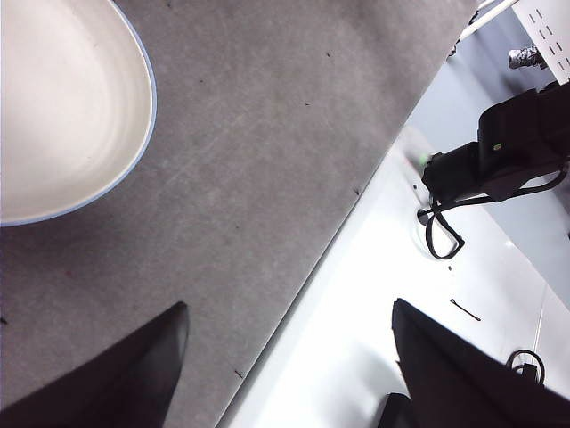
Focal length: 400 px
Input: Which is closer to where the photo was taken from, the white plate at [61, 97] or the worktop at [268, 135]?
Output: The white plate
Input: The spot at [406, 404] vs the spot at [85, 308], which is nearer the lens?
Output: The spot at [85, 308]
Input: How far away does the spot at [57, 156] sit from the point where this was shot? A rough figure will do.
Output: 26 centimeters
